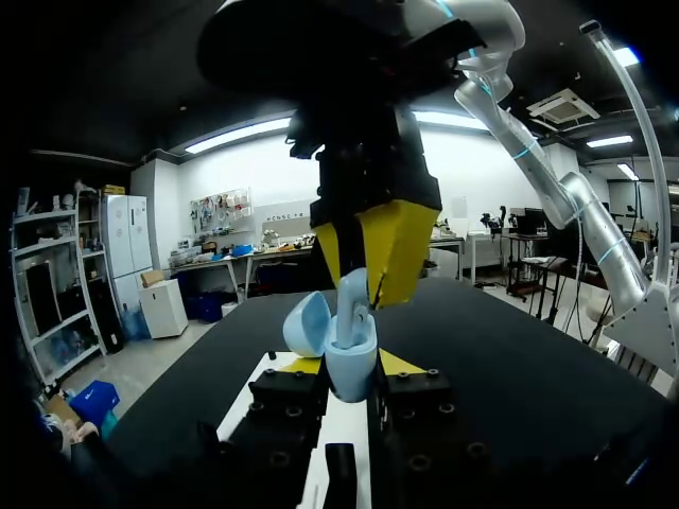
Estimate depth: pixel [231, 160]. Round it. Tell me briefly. About 2.8 m.
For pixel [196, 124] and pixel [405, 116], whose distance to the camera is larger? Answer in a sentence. My answer is pixel [196, 124].
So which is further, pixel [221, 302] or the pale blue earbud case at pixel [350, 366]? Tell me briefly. Pixel [221, 302], I'd say.
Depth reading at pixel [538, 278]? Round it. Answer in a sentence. I'd say 2.2 m.
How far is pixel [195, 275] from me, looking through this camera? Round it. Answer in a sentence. I'd estimate 2.8 m.
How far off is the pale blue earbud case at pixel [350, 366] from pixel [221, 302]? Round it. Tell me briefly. Roughly 2.9 m in a straight line.
